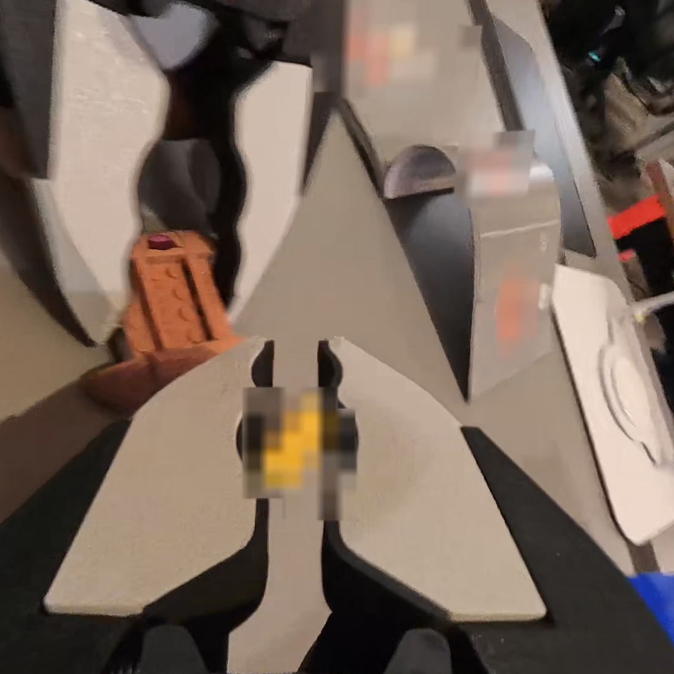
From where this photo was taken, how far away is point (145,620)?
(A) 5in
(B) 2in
B

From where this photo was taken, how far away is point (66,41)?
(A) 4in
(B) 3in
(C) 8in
A

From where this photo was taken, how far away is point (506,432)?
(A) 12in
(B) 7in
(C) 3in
A

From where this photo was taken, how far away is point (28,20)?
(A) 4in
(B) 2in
A

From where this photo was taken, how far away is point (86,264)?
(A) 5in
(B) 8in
A

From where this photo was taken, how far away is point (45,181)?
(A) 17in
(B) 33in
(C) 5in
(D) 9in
C

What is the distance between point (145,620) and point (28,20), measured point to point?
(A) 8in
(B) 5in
B

